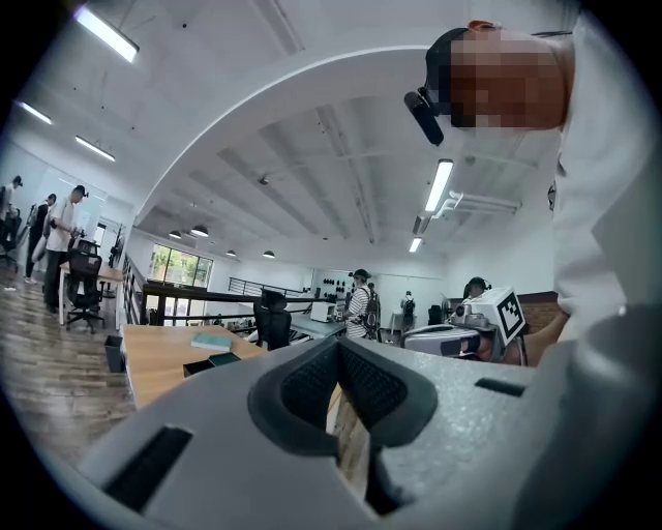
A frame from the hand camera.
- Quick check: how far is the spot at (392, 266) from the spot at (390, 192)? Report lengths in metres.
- ~3.185 metres
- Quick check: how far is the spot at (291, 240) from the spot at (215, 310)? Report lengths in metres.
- ~5.483 metres
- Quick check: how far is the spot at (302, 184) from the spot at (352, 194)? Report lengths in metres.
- ~1.167 metres
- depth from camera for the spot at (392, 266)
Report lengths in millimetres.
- About 5655 millimetres from the camera.
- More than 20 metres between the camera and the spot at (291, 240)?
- No
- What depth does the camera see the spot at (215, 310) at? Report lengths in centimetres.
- 684.4 centimetres, roughly.
